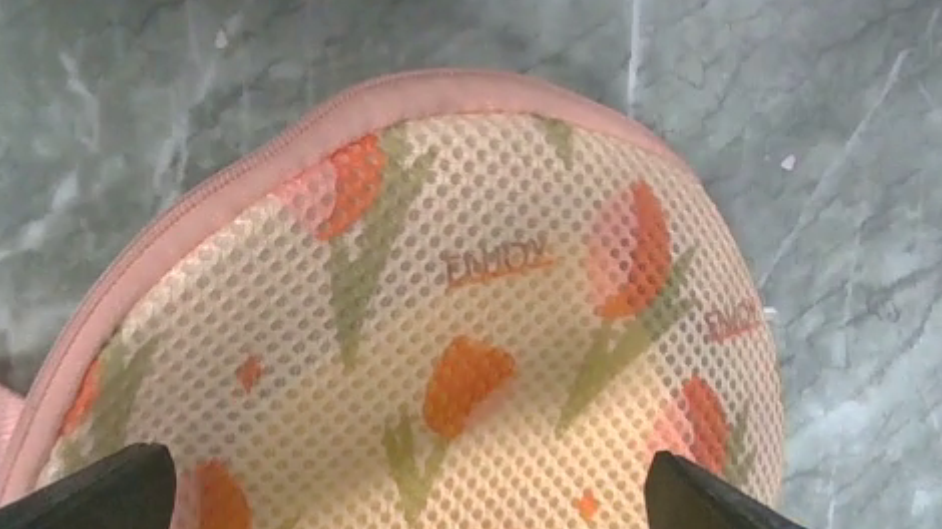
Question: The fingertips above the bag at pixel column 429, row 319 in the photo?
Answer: No.

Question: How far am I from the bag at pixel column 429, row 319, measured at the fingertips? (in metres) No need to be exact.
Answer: Roughly 0.03 m.

